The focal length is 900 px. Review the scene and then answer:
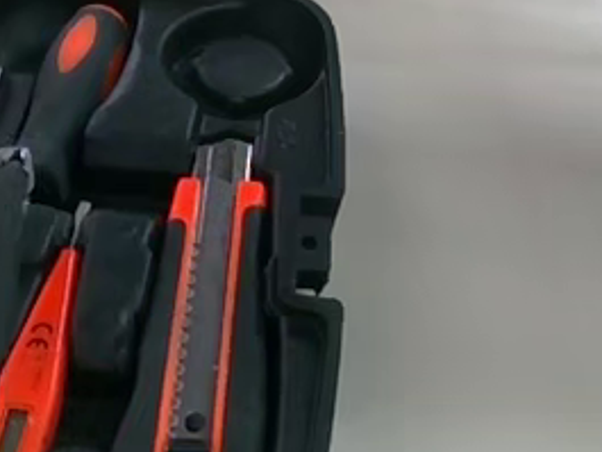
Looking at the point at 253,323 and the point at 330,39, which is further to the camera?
the point at 330,39

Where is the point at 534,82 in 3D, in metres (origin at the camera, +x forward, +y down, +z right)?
(0.349, -0.056, 0.090)

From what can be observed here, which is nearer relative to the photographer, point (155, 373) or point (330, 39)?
point (155, 373)

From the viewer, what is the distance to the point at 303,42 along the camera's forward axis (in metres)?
0.317

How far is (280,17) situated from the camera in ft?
1.049

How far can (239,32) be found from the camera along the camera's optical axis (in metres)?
0.322

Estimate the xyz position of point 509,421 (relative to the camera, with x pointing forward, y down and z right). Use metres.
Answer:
(0.256, 0.053, 0.057)

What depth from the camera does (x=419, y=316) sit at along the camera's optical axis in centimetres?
27.5

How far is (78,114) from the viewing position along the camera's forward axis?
286 mm

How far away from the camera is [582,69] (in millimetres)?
357

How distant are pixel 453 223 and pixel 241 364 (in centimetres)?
9.6

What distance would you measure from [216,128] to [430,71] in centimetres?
9.9

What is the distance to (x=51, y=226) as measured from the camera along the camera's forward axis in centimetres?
25.8

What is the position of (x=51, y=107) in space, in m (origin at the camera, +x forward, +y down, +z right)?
(0.286, -0.038, -0.081)

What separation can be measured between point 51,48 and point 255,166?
0.290ft

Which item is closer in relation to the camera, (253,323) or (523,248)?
(253,323)

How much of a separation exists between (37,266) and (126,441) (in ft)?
0.192

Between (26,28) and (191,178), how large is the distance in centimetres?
10.4

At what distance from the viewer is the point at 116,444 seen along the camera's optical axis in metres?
0.222

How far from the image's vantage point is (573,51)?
1.195 ft

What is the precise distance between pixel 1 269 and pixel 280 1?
0.243 meters
